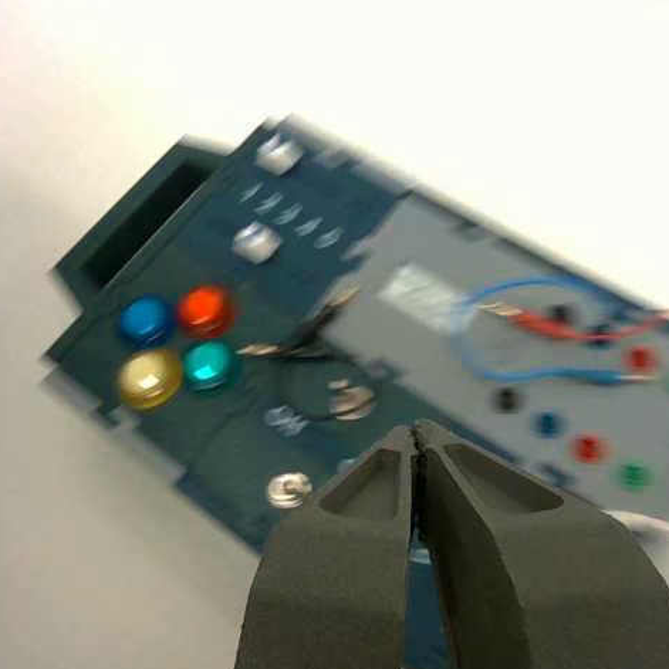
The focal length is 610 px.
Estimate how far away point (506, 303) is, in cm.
33.1
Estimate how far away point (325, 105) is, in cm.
50.3
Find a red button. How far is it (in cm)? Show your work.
Position in the image: (203, 308)
Edges: (178, 312), (233, 312)
Apparent size = 233 - 178 = 55 px
Physical size: about 3.0 cm
Distance from the camera = focal length * physical size / apparent size = 610 * 3.0 / 55 = 33.3 cm
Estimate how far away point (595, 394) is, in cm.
30.5
